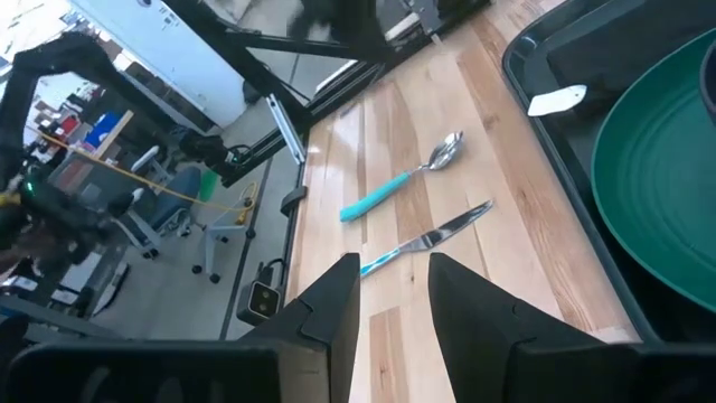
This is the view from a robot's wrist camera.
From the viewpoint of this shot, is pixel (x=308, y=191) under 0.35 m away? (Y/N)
N
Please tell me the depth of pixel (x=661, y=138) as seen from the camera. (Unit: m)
About 0.280 m
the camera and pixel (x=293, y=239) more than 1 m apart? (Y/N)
N
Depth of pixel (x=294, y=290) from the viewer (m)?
About 0.490 m
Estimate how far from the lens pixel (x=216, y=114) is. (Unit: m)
About 4.116 m
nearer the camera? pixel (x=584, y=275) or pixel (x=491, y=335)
Pixel (x=491, y=335)
